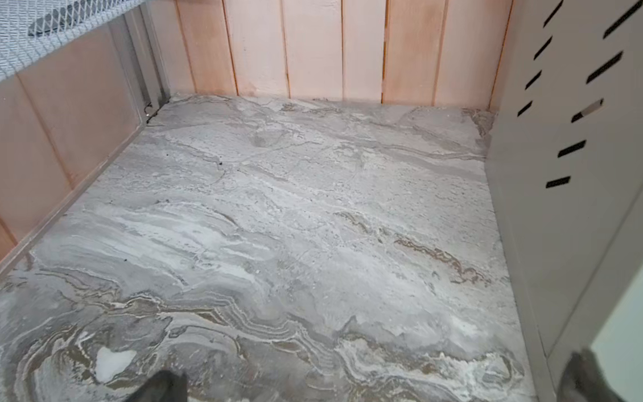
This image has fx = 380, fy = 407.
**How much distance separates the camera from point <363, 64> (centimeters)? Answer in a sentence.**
Point <363, 64> is at a depth of 45.0 cm.

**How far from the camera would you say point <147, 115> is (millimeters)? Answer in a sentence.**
The estimated depth of point <147, 115> from the camera is 482 mm.

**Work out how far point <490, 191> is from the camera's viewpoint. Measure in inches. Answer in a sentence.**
Seen from the camera, point <490, 191> lies at a depth of 12.5 in.

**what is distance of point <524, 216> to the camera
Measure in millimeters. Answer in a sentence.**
Point <524, 216> is at a depth of 233 mm.

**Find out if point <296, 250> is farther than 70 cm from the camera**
No.

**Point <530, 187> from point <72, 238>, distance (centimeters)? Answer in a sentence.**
The 3D distance between point <530, 187> and point <72, 238> comes to 32.1 cm.

